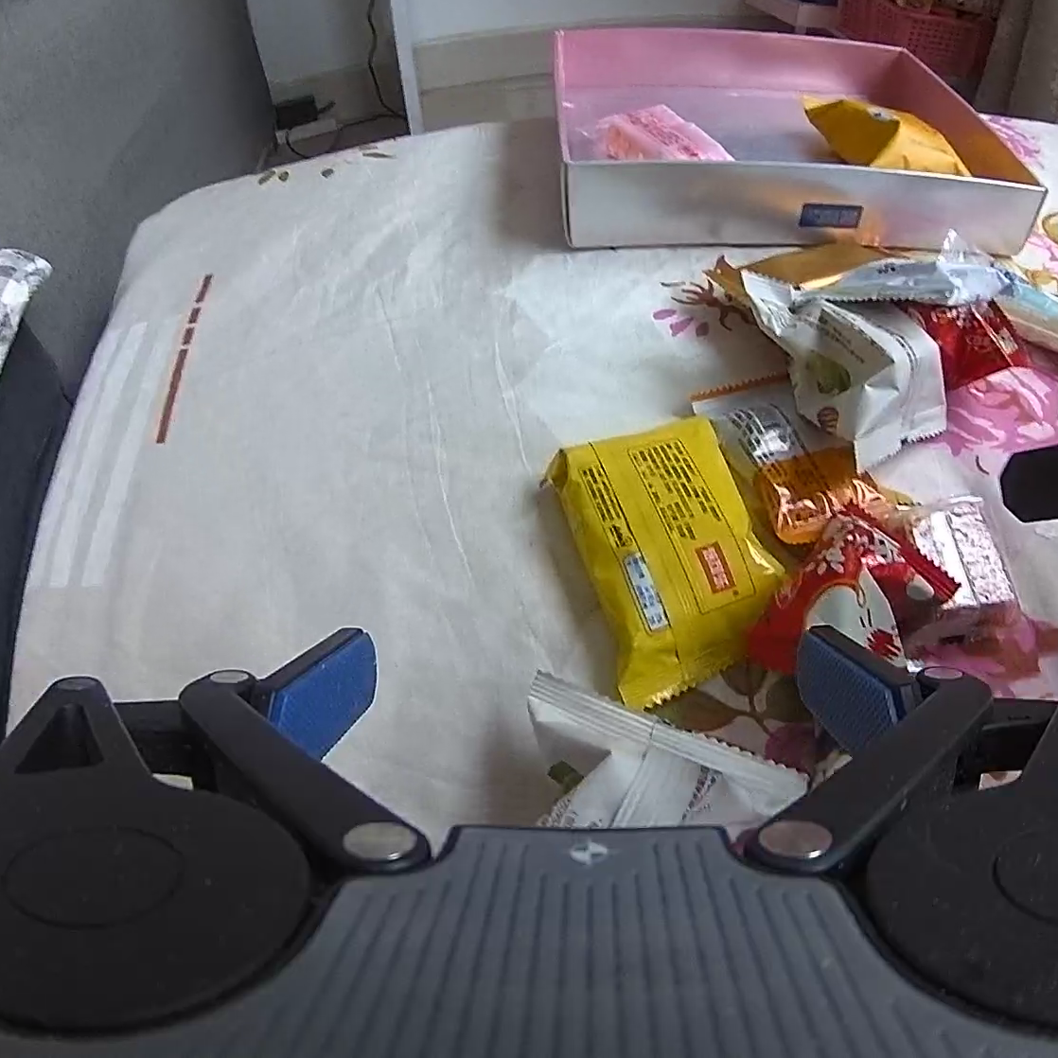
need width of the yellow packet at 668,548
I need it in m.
0.052 metres
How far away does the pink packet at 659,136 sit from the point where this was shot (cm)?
33.1 centimetres
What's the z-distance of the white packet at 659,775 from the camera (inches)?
5.8 inches
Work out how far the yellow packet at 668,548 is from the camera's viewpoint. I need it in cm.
20.8 centimetres
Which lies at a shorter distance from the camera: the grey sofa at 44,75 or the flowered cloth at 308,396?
The flowered cloth
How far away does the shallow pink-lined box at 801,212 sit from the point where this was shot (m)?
0.304 metres
